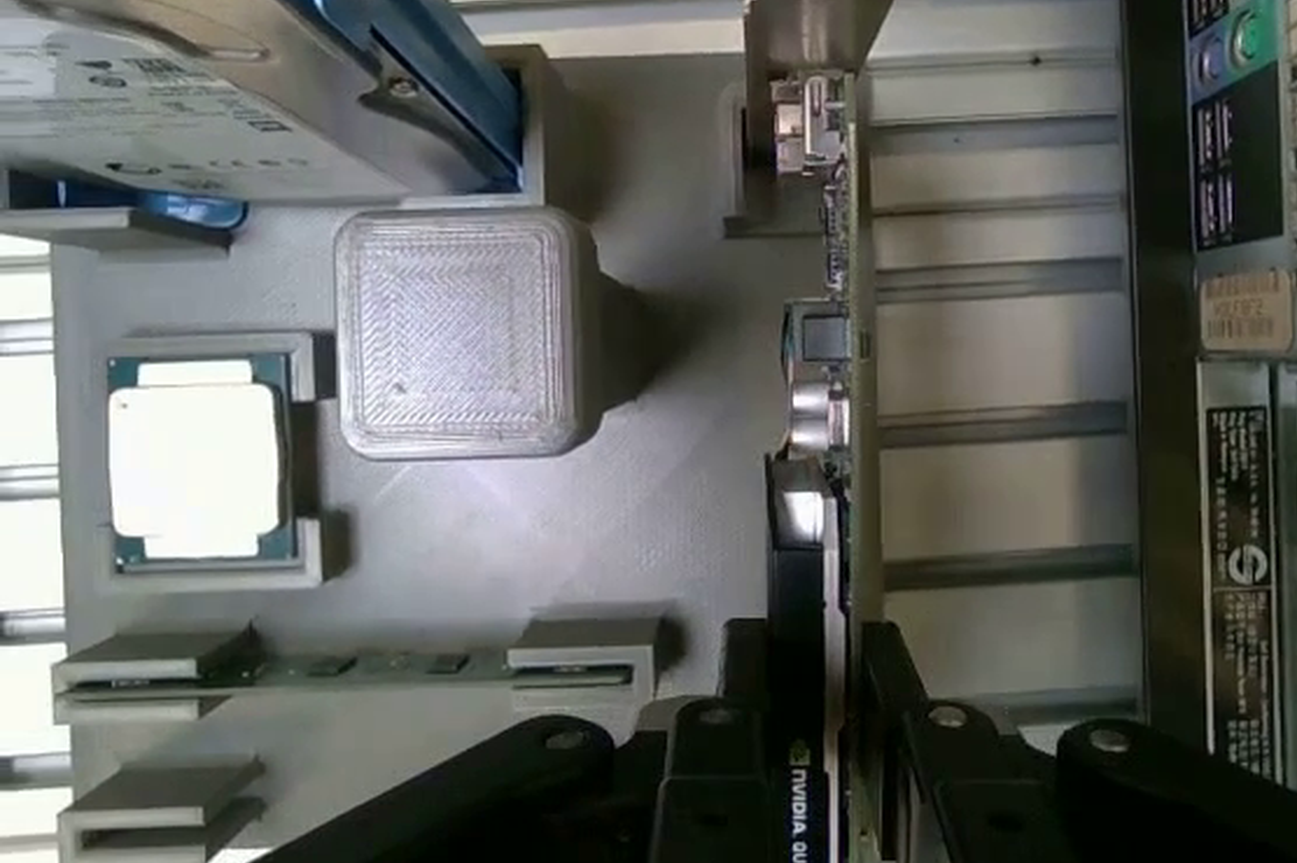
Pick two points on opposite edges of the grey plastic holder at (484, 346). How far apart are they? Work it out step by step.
Actual span ≈ 2.8 cm
Edge pixels: (483, 210), (490, 455)
Span in the image = √((490 - 483)² + (455 - 210)²) = 245 px
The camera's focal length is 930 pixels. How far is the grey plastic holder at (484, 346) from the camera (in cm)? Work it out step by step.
Depth = focal length × actual span / span in the image = 930 × 2.8 / 245 = 10.6 cm
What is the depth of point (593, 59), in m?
0.241
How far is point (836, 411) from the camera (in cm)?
15.2
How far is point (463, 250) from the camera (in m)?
0.103
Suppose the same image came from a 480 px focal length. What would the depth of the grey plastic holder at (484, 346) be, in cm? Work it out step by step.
Depth = focal length × actual span / span in the image = 480 × 2.8 / 245 = 5.5 cm
